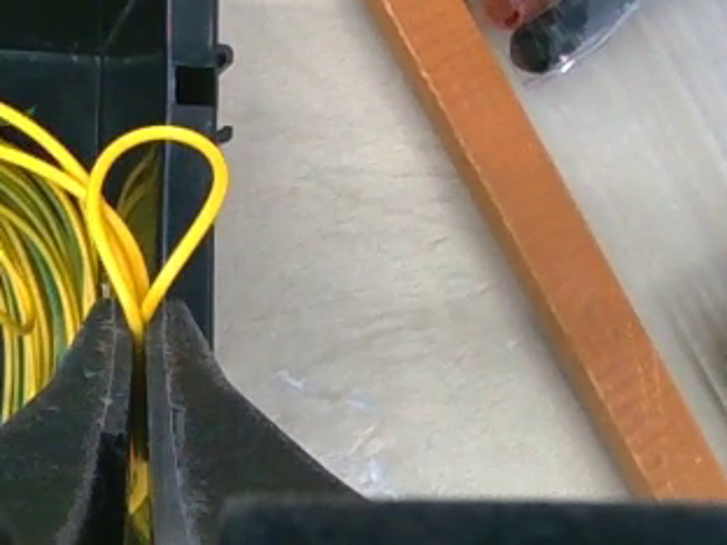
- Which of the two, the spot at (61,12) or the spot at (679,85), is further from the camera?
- the spot at (679,85)
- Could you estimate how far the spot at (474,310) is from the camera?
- about 27.8 cm
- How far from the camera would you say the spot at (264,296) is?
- about 25.7 cm
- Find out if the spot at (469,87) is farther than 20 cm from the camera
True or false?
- true
